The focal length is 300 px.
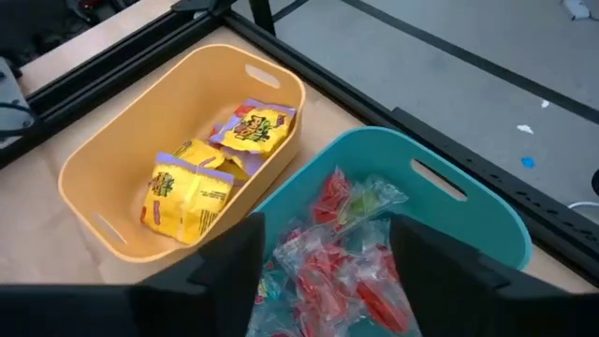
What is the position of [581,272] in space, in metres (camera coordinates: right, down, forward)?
(0.216, 0.078, 0.231)

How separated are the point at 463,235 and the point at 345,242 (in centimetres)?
8.9

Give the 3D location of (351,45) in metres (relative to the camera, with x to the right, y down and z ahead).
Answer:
(0.280, -0.685, 1.647)

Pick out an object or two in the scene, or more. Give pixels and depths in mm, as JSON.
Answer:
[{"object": "yellow bin", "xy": [111, 168], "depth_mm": 290}]

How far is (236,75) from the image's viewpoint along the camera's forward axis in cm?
32.9

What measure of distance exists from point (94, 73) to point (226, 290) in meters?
0.480

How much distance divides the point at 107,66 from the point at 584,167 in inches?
59.82

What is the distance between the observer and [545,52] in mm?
1424

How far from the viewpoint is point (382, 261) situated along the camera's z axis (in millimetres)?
220

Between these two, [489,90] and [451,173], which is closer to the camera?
[451,173]

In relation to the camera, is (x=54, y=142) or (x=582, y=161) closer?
(x=54, y=142)

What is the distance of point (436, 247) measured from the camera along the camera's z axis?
0.253 feet

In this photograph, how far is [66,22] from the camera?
212.4 cm

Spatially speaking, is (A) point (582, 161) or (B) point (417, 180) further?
(A) point (582, 161)

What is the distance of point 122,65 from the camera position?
41.5 cm

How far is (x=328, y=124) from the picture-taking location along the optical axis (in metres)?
0.338

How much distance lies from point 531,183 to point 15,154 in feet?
4.725

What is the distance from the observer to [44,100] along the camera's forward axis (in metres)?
0.403
